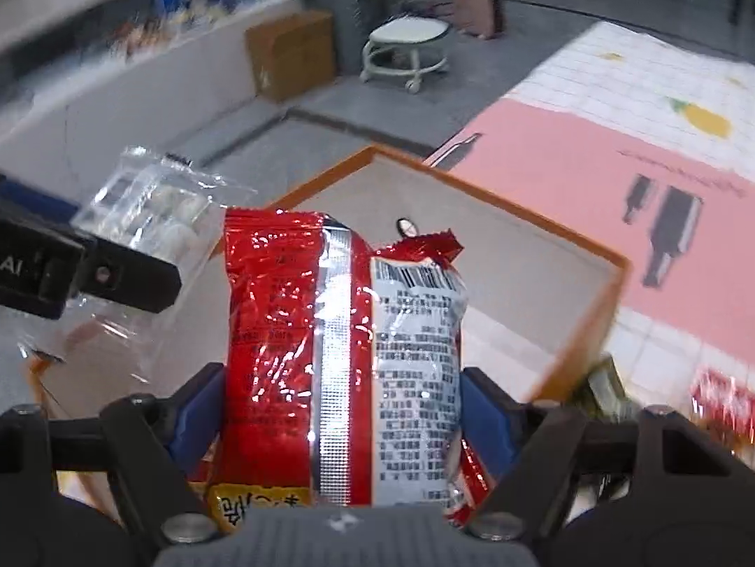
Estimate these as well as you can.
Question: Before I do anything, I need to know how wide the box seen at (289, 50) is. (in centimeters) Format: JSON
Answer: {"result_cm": 27.9}

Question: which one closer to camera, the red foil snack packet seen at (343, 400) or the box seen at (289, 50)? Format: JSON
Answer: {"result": "red foil snack packet"}

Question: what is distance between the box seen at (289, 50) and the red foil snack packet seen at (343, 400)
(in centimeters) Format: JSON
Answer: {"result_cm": 165.0}

